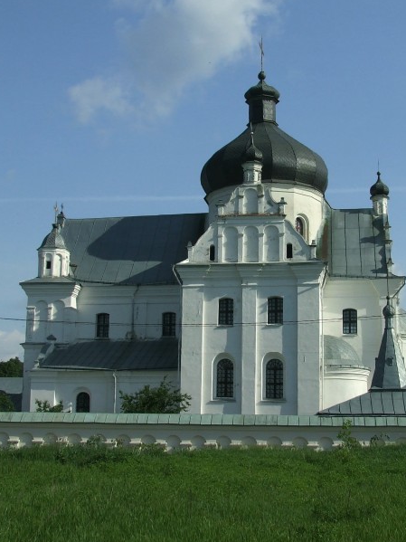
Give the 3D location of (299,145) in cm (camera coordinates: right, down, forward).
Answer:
(465, -604, 4154)

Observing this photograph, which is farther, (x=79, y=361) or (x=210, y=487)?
(x=79, y=361)

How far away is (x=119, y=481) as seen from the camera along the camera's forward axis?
1613 centimetres

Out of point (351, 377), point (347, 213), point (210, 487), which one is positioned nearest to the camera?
point (210, 487)

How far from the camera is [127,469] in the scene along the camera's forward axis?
699 inches

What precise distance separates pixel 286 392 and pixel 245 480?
19277mm

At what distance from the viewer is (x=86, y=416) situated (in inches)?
913

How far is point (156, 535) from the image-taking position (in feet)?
36.4

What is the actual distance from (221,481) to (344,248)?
26.4m

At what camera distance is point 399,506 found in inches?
543

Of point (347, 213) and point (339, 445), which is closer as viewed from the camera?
point (339, 445)

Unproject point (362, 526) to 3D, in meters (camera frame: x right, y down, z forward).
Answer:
(2.18, 3.49, 11.92)

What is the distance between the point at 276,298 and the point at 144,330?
7973mm

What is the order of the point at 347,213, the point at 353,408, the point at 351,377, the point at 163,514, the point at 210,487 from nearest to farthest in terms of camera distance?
the point at 163,514 < the point at 210,487 < the point at 353,408 < the point at 351,377 < the point at 347,213

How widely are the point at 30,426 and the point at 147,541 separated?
13.3 metres

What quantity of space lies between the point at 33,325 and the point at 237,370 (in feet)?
37.3

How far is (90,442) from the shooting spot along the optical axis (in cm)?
2117

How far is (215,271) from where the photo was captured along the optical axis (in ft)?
121

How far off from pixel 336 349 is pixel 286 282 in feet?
11.7

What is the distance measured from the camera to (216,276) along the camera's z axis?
3688 cm

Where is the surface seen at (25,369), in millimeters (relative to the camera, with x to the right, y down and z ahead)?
(-8492, 4721, 41656)

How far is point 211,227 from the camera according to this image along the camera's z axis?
122 ft

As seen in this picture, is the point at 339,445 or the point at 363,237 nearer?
the point at 339,445
